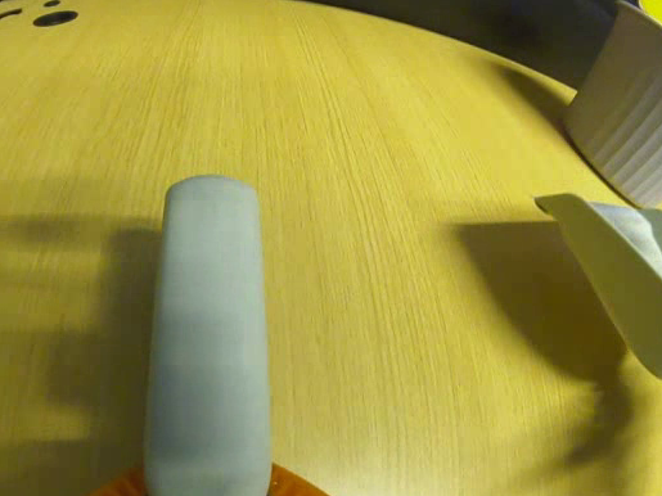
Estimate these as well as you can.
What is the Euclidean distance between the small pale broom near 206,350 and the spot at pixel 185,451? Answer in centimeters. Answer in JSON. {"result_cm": 3.3}
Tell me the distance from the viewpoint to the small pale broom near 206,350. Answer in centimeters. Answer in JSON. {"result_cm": 10.6}
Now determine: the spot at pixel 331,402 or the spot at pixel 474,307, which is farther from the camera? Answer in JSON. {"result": "spot at pixel 474,307"}
